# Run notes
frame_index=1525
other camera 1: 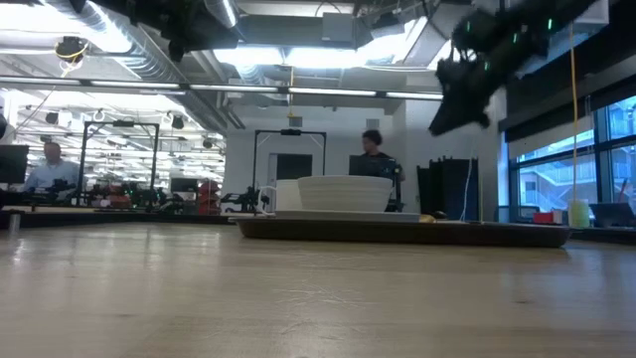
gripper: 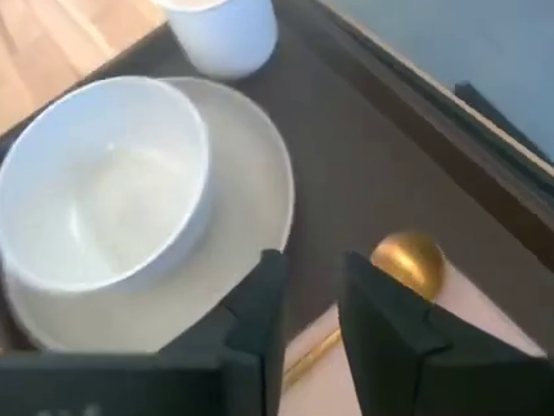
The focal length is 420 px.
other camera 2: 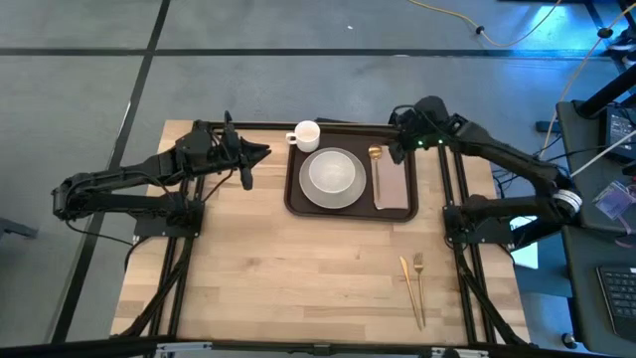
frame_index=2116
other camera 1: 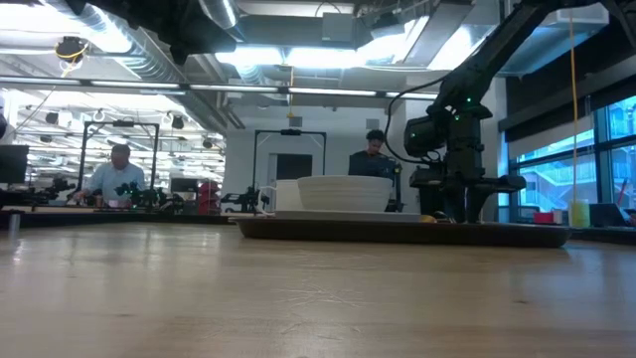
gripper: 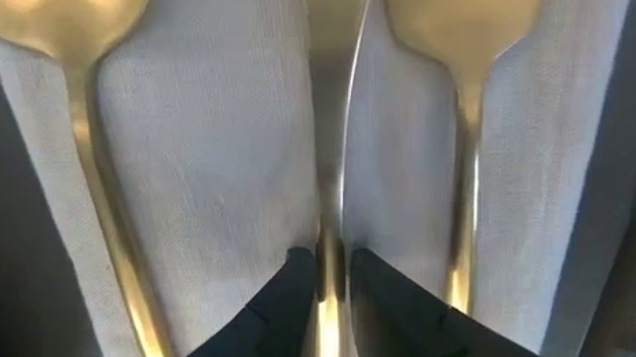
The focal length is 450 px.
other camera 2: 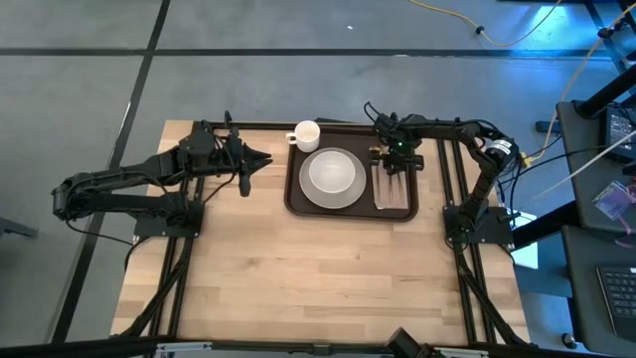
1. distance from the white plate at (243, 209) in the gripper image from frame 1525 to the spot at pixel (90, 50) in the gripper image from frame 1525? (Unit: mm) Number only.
254
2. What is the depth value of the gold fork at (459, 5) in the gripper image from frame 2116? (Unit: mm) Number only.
81
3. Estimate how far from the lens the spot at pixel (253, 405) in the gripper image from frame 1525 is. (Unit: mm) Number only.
60
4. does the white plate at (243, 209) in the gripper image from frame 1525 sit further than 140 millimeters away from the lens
Yes
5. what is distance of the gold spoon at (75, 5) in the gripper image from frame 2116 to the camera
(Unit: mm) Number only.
77
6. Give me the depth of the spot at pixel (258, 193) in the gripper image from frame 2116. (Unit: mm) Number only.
94
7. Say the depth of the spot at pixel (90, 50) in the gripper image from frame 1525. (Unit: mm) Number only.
417
